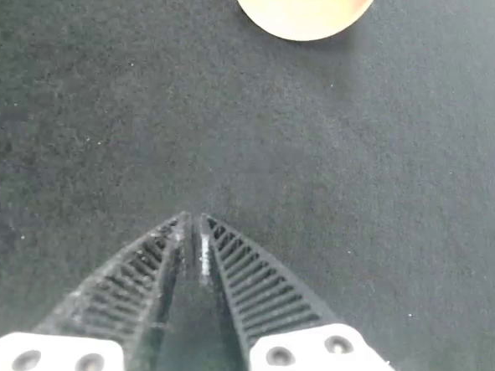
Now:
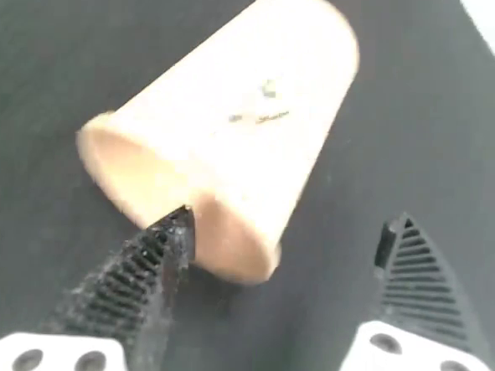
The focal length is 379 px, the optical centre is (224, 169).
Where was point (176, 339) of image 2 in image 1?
[316, 113]
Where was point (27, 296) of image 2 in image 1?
[206, 82]
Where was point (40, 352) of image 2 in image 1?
on the gripper
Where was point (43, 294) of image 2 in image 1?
[215, 80]
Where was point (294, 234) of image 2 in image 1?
[369, 38]
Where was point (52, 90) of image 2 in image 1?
out of view
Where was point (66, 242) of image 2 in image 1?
[215, 46]
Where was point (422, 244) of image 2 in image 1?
on the gripper
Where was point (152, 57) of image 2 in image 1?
out of view
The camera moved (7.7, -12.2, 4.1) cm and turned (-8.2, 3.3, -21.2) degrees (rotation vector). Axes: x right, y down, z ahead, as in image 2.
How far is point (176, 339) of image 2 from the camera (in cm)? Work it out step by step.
In image 1: (316, 113)
Lens distortion: small
Without the rotation = (316, 113) rotated by (8.2, -3.3, 21.2) degrees = (320, 92)
Shift in y = 92 − 339 = -247 px
Pixels from centre = 92 − 169 = -77 px
Depth = (focal length × move down − pixels from centre × move ahead) / shift = (379 × (-12.2) − (-77) × 4.1) / (-247) = (-4623.8 − (-315.7)) / (-247) = -4308.1 / (-247) = 17.4 cm
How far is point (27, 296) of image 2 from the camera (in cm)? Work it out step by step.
In image 1: (206, 82)
Lens distortion: small
Without the rotation = (206, 82) rotated by (8.2, -3.3, 21.2) degrees = (228, 19)
Shift in y = 19 − 296 = -277 px
Pixels from centre = 19 − 169 = -150 px
Depth = (focal length × move down − pixels from centre × move ahead) / shift = (379 × (-12.2) − (-150) × 4.1) / (-277) = (-4623.8 − (-615)) / (-277) = -4008.8 / (-277) = 14.5 cm
